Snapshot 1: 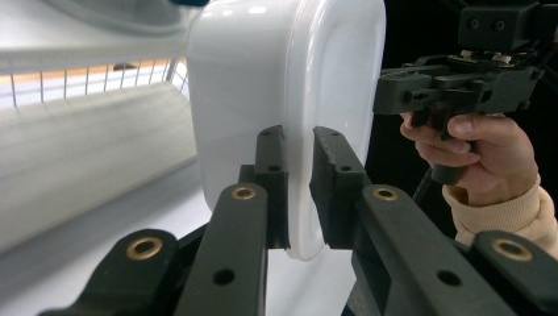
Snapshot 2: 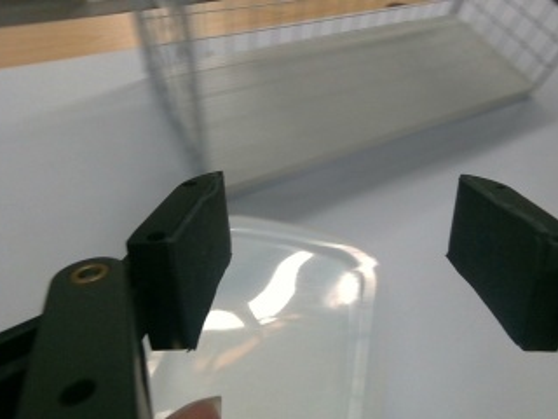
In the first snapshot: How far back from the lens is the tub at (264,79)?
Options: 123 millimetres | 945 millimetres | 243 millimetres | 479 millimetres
123 millimetres
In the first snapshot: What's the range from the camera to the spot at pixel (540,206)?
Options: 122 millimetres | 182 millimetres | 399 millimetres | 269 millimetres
269 millimetres
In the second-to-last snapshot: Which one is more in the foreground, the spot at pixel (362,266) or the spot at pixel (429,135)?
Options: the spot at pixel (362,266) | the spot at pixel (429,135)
the spot at pixel (362,266)
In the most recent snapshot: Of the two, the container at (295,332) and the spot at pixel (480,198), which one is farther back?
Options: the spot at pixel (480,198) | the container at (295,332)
the container at (295,332)
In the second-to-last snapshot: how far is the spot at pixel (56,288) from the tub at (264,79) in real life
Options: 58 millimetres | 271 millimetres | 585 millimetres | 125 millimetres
271 millimetres
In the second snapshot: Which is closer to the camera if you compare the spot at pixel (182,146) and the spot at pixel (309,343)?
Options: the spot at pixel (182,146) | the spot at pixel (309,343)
the spot at pixel (309,343)
